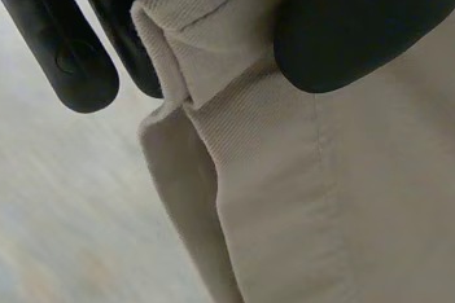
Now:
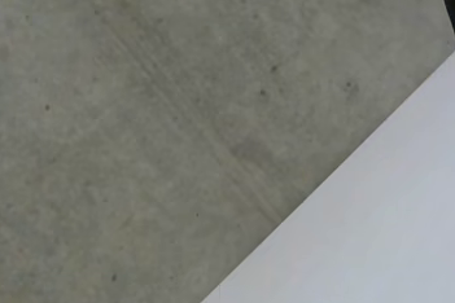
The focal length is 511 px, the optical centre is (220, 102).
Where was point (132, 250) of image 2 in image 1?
out of view
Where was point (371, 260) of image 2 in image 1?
out of view
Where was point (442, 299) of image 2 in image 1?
out of view
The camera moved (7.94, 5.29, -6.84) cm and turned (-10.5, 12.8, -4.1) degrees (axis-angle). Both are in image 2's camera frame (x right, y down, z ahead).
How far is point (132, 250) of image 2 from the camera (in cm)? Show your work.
Match in image 1: out of view, so can't triangulate
Depth by eye ≈ 64.3 cm
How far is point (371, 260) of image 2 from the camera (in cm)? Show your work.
Match in image 1: out of view, so can't triangulate
Depth by eye ≈ 45.1 cm
